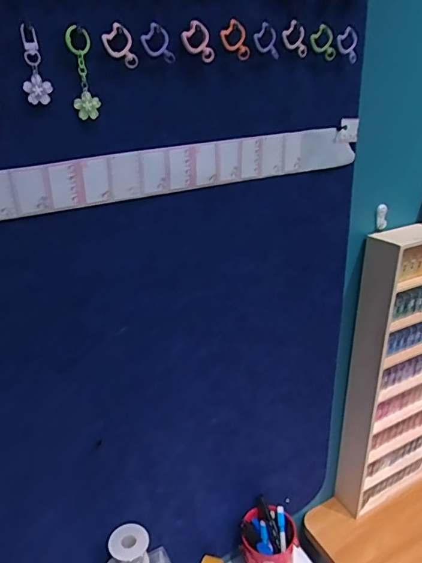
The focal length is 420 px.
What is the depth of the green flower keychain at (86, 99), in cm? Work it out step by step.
Edges: (77, 24), (89, 120)
Physical size ≈ 8.9 cm
Size in pixels = √((89 − 77)² + (120 − 24)²) = 97 px
Distance from the camera = focal length × physical size ÷ size in pixels = 420 × 8.9 ÷ 97 = 38.5 cm
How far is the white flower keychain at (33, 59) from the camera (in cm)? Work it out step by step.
Edges: (20, 25), (45, 105)
Physical size ≈ 7.5 cm
Size in pixels = √((45 − 20)² + (105 − 25)²) = 84 px
Distance from the camera = focal length × physical size ÷ size in pixels = 420 × 7.5 ÷ 84 = 37.5 cm
